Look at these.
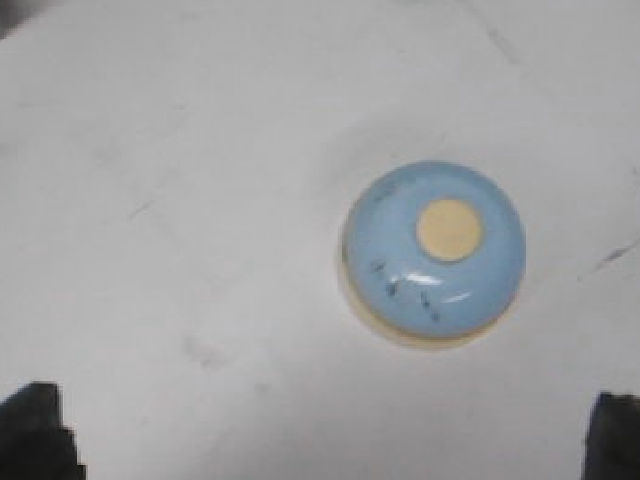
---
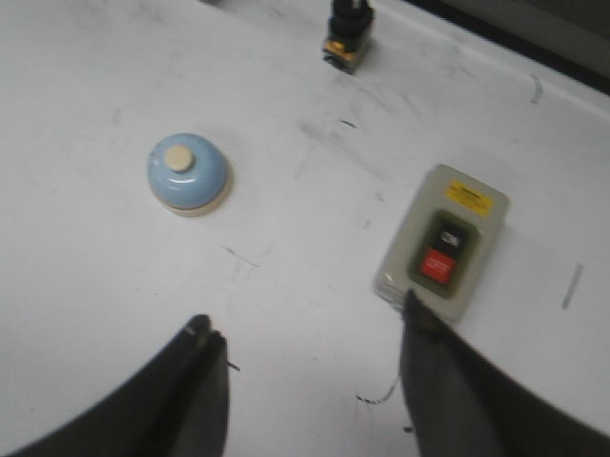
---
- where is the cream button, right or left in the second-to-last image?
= right
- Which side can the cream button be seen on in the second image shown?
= left
